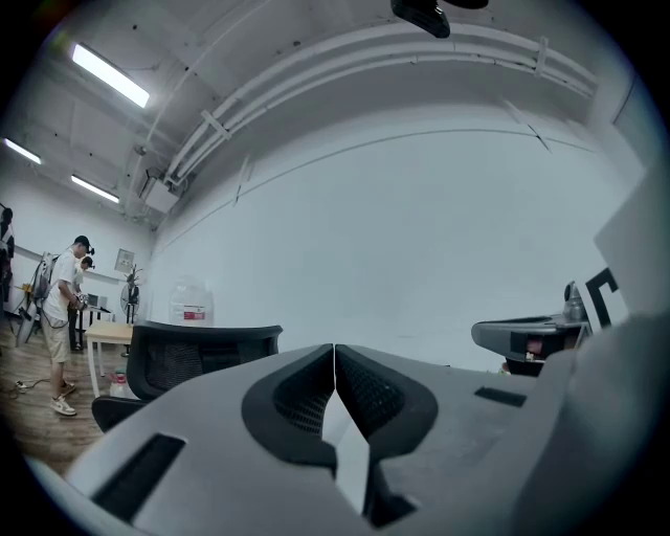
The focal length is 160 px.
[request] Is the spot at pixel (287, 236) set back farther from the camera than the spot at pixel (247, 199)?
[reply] No.
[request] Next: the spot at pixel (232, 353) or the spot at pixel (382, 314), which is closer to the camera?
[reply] The spot at pixel (232, 353).
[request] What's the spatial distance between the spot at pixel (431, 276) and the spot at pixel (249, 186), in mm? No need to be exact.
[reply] Roughly 1572 millimeters.
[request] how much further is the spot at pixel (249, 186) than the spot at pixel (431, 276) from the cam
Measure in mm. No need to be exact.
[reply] Roughly 704 millimeters.
